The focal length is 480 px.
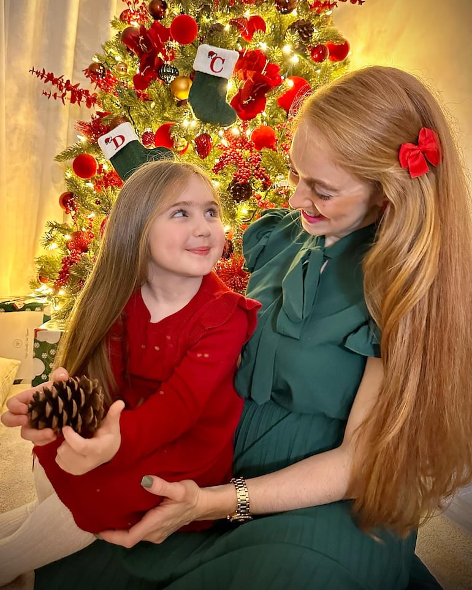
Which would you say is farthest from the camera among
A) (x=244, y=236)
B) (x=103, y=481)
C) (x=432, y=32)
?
(x=432, y=32)

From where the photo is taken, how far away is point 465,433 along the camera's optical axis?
0.93m

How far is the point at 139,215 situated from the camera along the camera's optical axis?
40.9 inches

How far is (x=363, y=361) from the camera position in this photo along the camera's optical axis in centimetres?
98

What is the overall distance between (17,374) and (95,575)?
181 centimetres

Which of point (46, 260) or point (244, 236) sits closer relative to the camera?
point (244, 236)

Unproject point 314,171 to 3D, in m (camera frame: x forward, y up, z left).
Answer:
(0.96, 0.25, -0.16)

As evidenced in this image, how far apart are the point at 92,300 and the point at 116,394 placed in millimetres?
219

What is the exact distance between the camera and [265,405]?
42.3 inches

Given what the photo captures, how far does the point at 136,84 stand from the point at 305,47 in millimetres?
719

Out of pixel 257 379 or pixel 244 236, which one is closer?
pixel 257 379

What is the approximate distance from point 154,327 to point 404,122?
655 millimetres

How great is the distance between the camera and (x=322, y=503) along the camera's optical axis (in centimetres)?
94

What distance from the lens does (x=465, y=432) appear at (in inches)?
36.6

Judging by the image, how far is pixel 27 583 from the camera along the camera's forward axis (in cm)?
121

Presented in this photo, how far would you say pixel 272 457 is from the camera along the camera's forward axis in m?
1.04

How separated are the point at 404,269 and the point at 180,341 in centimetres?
47

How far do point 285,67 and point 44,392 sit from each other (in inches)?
70.0

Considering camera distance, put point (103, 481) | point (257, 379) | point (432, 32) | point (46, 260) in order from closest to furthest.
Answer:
1. point (103, 481)
2. point (257, 379)
3. point (432, 32)
4. point (46, 260)

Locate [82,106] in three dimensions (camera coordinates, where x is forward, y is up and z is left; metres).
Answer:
(3.00, 1.17, 0.95)

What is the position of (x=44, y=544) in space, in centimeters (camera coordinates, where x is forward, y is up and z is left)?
(90, -46, 36)

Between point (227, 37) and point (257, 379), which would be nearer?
point (257, 379)

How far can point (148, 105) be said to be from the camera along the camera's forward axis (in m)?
2.05
